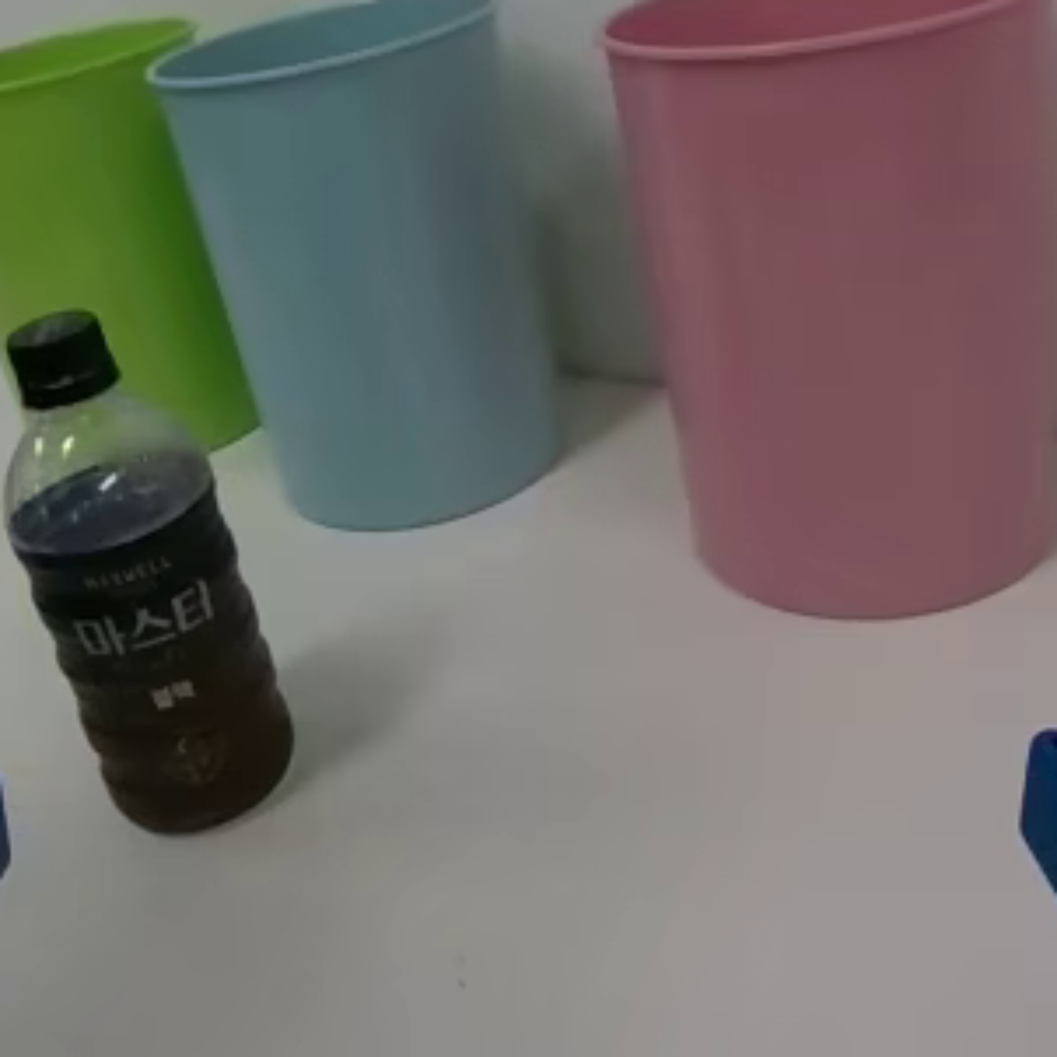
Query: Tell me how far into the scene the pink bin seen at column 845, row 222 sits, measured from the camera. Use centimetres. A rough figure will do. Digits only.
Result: 45
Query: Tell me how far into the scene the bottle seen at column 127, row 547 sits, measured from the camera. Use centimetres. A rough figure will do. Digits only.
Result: 43
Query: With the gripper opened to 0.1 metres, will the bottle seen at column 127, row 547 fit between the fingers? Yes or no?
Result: yes
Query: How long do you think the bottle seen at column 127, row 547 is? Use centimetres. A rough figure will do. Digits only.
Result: 18
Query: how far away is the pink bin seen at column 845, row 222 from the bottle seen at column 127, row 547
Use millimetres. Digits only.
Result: 253
